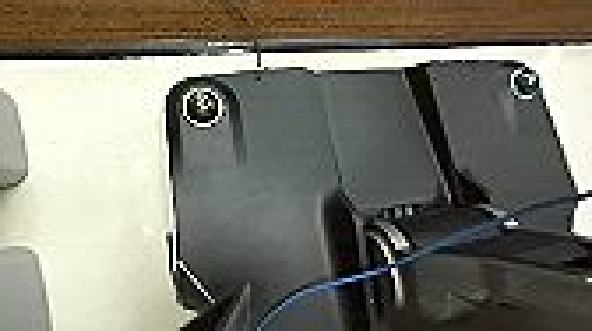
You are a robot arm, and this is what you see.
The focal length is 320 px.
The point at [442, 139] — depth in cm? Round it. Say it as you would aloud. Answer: fifty-one centimetres
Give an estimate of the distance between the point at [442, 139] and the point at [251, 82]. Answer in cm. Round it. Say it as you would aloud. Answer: thirty-one centimetres
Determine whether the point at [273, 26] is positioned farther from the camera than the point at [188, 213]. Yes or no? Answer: yes
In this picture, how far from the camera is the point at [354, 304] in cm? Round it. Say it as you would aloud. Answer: forty centimetres
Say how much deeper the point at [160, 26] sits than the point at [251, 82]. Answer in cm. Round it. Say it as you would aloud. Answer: twenty-four centimetres
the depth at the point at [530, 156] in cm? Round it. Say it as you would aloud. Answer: fifty-four centimetres
